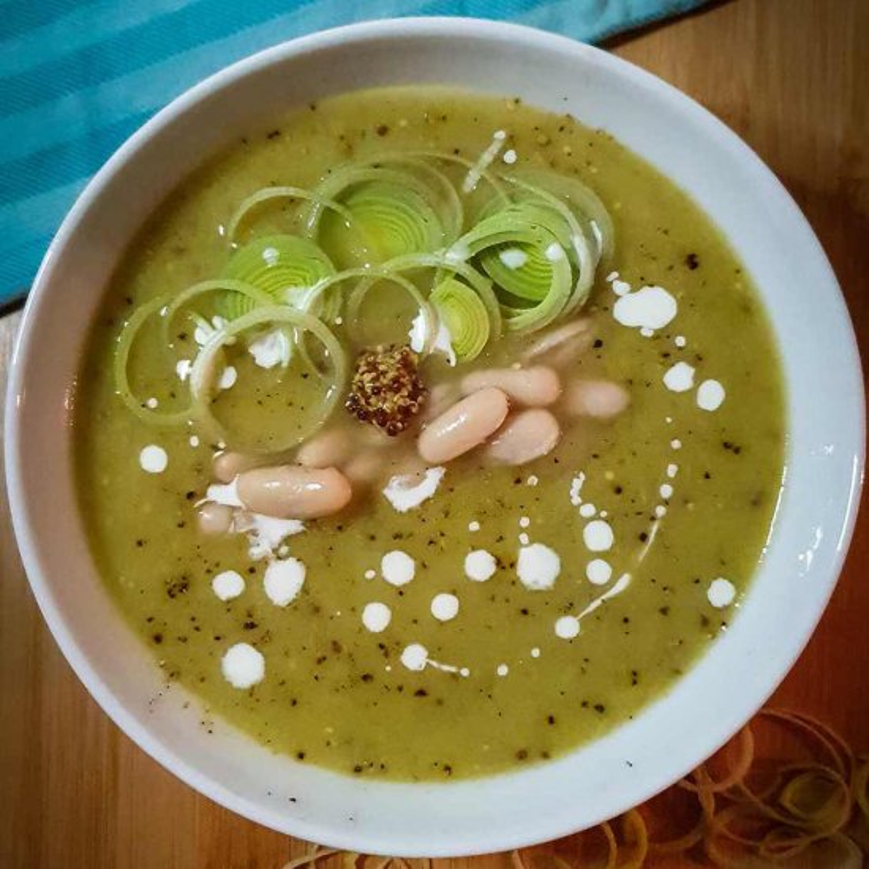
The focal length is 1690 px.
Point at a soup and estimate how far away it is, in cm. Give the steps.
Pixel: (428, 435)
Edge pixels: (81, 473), (776, 397)
Apparent size = √((776 - 81)² + (473 - 397)²) = 699 px
True size ≈ 14.2 cm
Distance from the camera = focal length · true size / apparent size = 1690 · 14.2 / 699 = 34.3 cm
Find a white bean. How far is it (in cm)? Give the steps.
Pixel: (294, 492)
Edge pixels: (237, 490), (351, 492)
Apparent size = √((351 - 237)² + (492 - 490)²) = 114 px
True size ≈ 2.3 cm
Distance from the camera = focal length · true size / apparent size = 1690 · 2.3 / 114 = 34.1 cm
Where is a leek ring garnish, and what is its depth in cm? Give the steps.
Pixel: (228, 337)
Edge pixels: (191, 405), (337, 340)
Apparent size = √((337 - 191)² + (405 - 340)²) = 160 px
True size ≈ 3.2 cm
Distance from the camera = focal length · true size / apparent size = 1690 · 3.2 / 160 = 33.8 cm
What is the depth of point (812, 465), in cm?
33.7
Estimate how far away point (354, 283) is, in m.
0.339
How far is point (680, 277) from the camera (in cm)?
33.9
